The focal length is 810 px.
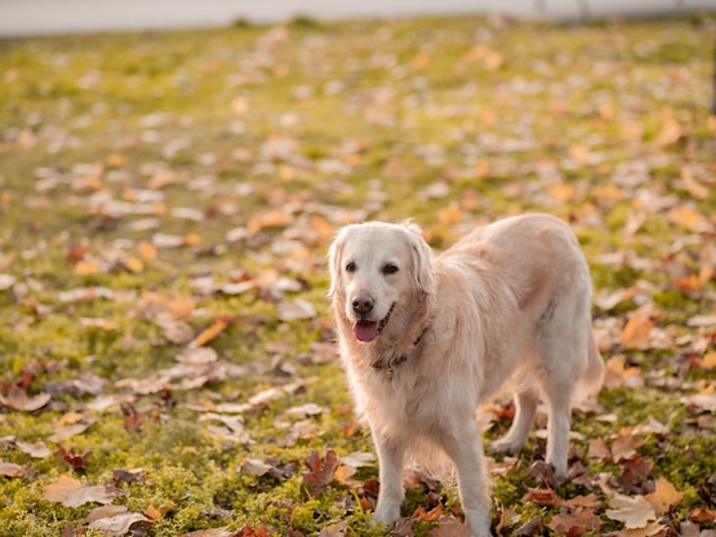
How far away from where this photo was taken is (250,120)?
10.2 meters

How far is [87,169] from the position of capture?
8.66m

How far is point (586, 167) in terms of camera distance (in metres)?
8.31

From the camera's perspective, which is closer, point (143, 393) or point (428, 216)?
point (143, 393)

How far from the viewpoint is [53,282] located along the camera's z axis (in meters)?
6.47

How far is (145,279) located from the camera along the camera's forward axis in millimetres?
6541

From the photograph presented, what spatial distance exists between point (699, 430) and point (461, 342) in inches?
69.8

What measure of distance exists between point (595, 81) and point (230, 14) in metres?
8.35

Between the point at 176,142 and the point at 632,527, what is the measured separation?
711 cm

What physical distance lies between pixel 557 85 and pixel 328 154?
357 cm

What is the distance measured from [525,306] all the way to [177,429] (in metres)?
2.06

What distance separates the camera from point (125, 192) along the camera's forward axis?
797cm

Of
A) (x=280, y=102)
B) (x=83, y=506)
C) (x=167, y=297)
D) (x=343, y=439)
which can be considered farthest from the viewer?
(x=280, y=102)

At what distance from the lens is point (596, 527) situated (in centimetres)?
382

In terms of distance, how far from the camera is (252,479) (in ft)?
13.7

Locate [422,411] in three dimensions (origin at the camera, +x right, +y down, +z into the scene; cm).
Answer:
(30, 65, 372)

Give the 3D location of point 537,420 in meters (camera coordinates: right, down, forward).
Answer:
(1.08, 0.92, 4.91)

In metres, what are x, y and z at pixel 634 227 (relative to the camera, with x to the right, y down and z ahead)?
(2.35, -0.35, 6.93)

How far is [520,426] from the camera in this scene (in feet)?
15.2

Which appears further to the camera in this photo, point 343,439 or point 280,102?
point 280,102

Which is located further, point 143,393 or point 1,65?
point 1,65

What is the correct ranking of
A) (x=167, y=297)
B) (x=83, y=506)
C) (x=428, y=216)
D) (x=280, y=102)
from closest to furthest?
(x=83, y=506)
(x=167, y=297)
(x=428, y=216)
(x=280, y=102)

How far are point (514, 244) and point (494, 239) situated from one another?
0.11 meters
